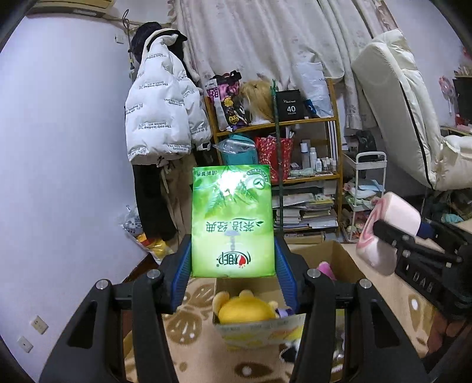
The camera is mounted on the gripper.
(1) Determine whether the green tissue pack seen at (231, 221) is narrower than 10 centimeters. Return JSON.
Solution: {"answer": true}
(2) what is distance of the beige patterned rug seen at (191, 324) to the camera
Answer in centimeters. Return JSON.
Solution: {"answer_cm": 31.5}
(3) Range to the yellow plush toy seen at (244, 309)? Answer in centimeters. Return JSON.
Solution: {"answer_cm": 21.2}
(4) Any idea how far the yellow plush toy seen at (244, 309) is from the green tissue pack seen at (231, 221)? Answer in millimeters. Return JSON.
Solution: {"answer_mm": 178}
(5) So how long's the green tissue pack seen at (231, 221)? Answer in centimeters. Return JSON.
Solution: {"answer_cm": 7.1}
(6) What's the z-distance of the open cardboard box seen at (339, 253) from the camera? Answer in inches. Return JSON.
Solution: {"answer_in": 11.9}
